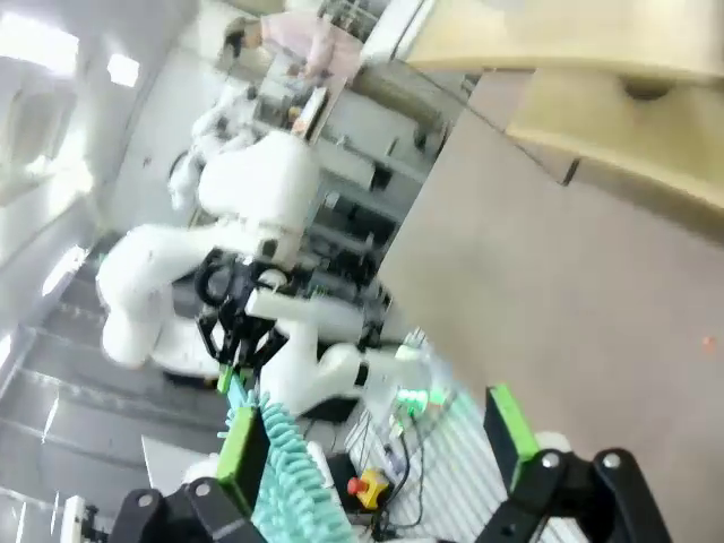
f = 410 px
Question: Kindly provide the distance between the point at (65, 200) and the point at (137, 171). In feet, please. No need to be exact. Format: JSON
Answer: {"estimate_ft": 6}

Question: The point at (137, 171) — depth in feet? No need to be exact. Format: JSON
Answer: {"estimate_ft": 16}

Question: Which object lies further away from the lens, the point at (182, 175) or the point at (65, 200)? Format: JSON
Answer: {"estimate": "point at (65, 200)"}

Question: Figure out whether the point at (493, 494) or the point at (20, 162) is nearer the camera. Format: JSON
Answer: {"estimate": "point at (493, 494)"}

Question: What's the camera depth reading for the point at (31, 358) in feet? No need to be exact. Format: JSON
Answer: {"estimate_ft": 8}

Question: Say the depth of the point at (363, 527). In feet, please. No need to be exact. Format: JSON
Answer: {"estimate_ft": 3}

